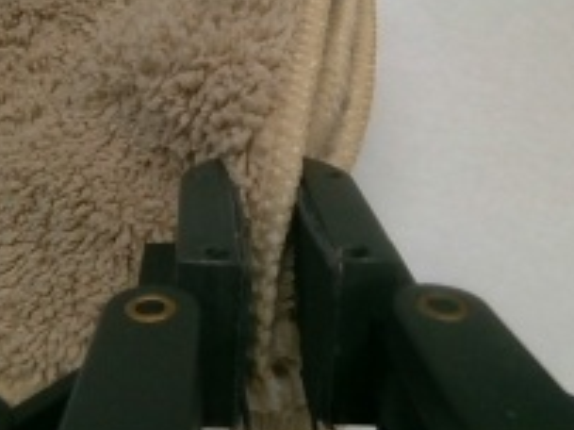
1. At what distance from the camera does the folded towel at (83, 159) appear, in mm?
129 mm
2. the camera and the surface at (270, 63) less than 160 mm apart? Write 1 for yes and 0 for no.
1
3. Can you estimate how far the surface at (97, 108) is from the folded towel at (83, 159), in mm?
14 mm
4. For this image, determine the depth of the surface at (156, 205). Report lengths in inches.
4.4 in
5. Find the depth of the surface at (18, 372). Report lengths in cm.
10.8 cm
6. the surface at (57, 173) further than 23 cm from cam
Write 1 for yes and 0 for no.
0
